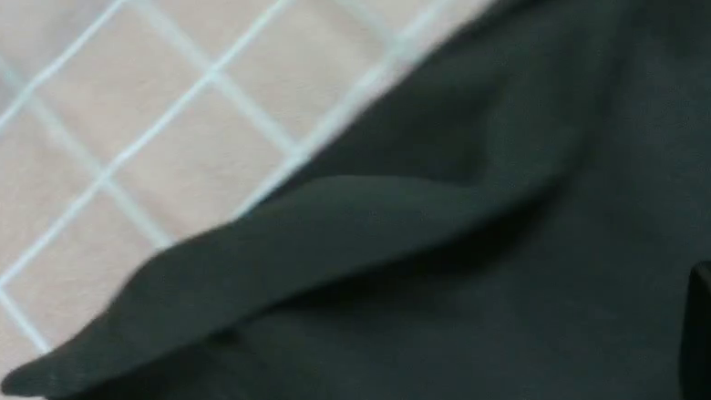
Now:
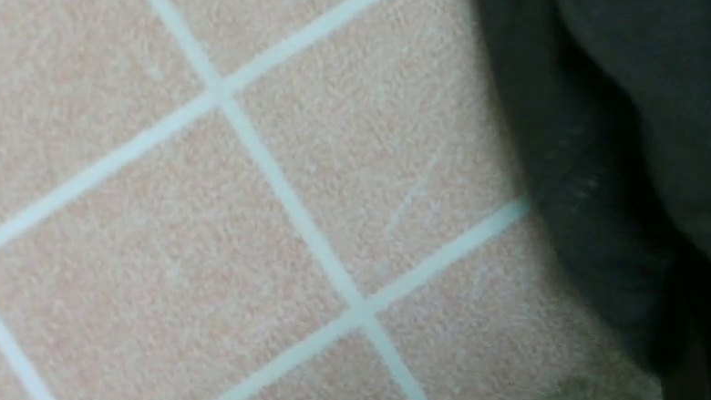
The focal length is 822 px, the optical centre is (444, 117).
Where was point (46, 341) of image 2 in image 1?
out of view
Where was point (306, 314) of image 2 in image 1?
out of view
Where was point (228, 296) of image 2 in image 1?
out of view
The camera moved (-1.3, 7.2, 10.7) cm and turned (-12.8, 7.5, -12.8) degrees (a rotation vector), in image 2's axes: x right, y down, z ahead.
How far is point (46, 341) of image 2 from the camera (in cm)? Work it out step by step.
Match in image 1: out of view, so can't triangulate
Depth by eye ≈ 11.7 cm
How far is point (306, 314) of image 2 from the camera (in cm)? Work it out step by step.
Match in image 1: out of view, so can't triangulate
Depth by eye ≈ 11.6 cm
